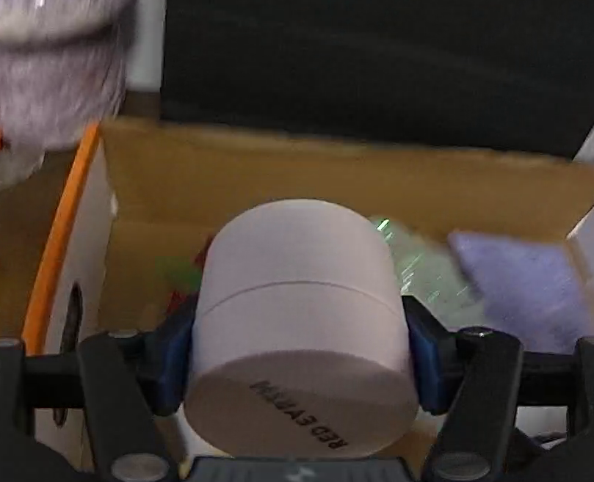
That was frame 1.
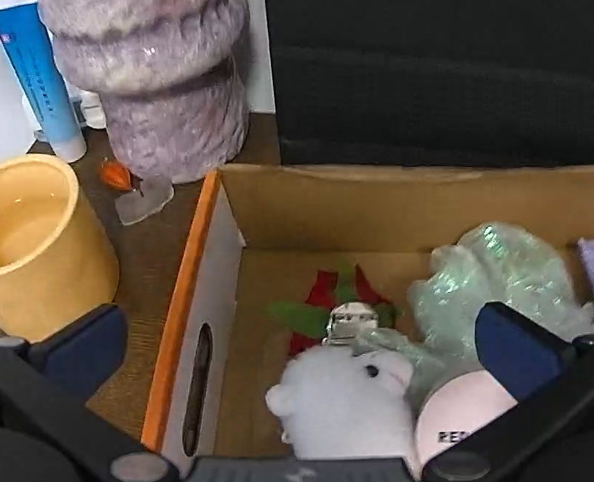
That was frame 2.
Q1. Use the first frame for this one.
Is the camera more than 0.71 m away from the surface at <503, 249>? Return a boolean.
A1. False

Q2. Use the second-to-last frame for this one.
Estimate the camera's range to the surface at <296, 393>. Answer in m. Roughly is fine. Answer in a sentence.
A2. It's 0.11 m away.

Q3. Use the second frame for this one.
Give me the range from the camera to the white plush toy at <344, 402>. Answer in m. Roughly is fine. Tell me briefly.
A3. Roughly 0.22 m.

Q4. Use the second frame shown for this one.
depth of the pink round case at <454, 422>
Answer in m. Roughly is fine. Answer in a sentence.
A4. The camera is 0.21 m from the pink round case at <454, 422>.

